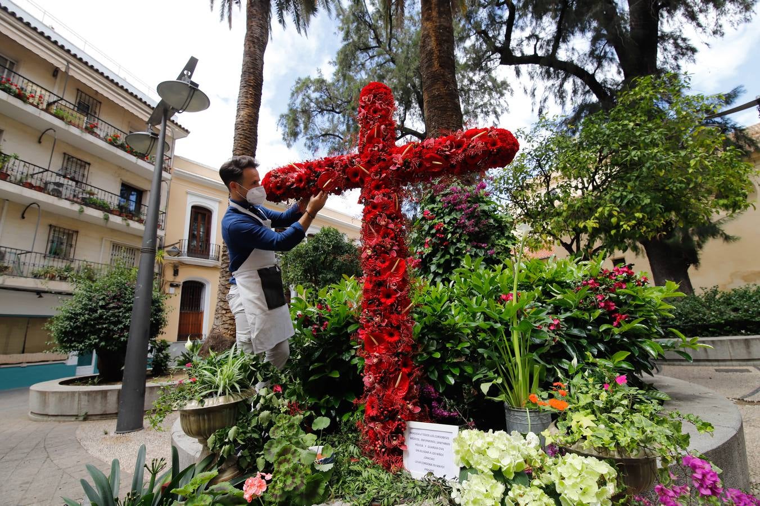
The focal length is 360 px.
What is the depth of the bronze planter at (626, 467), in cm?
140.0
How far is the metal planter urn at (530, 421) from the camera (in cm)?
193.1
